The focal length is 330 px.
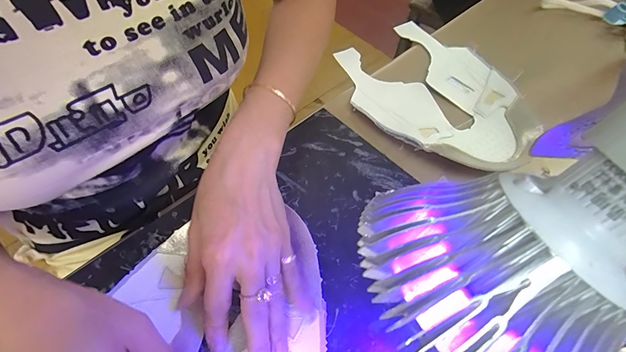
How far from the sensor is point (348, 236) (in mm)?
287

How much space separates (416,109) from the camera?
1.272 feet

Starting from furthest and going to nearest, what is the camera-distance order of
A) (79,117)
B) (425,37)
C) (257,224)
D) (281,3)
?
1. (425,37)
2. (281,3)
3. (257,224)
4. (79,117)

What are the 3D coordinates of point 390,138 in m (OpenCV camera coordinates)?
(0.086, -0.042, 0.368)

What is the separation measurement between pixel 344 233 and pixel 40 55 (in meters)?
0.231

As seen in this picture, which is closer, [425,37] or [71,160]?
[71,160]

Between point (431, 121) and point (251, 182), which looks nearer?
point (251, 182)

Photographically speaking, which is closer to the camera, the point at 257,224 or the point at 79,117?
the point at 79,117

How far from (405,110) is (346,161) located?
4.34 inches

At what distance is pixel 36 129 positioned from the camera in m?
0.174

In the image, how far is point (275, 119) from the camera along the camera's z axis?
28.1cm

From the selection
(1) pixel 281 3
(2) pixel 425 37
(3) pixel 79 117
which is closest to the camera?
(3) pixel 79 117

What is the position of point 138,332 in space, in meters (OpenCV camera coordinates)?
(-0.105, 0.095, 0.203)

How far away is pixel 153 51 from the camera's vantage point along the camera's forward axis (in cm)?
19.3

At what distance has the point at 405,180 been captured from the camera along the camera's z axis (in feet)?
1.030

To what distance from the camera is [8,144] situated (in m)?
0.169

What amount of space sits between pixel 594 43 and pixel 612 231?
520 millimetres

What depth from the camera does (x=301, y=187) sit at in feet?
1.051

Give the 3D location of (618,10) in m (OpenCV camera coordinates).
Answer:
(0.298, -0.162, 0.322)

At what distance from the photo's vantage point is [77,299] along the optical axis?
189 mm

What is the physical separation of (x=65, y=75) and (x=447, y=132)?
33.8cm

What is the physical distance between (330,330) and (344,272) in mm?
44

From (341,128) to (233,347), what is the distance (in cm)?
22.6
